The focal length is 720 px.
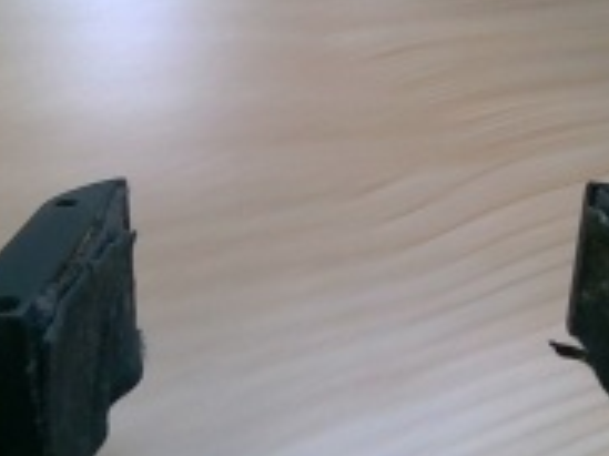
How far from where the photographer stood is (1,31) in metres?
0.190

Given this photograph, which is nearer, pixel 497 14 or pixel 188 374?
pixel 188 374

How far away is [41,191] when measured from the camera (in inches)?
6.28

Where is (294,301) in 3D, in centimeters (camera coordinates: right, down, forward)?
(-0.2, 1.6, 15.8)

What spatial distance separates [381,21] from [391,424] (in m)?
0.142

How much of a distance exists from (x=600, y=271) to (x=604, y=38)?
0.650 feet

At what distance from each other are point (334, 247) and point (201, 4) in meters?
0.096

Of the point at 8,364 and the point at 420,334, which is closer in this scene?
the point at 8,364

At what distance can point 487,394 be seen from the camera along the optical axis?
0.508 feet

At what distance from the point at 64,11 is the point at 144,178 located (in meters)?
0.066

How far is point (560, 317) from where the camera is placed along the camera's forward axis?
0.174 m

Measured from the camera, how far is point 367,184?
187 millimetres

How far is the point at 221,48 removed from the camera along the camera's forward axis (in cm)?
20.8

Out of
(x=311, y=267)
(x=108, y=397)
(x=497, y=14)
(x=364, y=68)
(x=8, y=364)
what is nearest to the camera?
(x=8, y=364)

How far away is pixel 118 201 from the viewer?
96mm

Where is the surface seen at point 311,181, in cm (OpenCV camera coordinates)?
(0.2, -1.2, 18.3)

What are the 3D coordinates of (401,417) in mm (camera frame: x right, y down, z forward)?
(19, 38, 146)

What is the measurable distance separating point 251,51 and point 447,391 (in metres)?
0.113

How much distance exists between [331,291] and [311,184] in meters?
0.032

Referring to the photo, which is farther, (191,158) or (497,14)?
(497,14)

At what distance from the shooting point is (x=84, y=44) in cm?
19.5

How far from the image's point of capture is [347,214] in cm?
17.9

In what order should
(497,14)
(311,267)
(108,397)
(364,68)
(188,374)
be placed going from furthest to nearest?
(497,14) > (364,68) > (311,267) > (188,374) > (108,397)
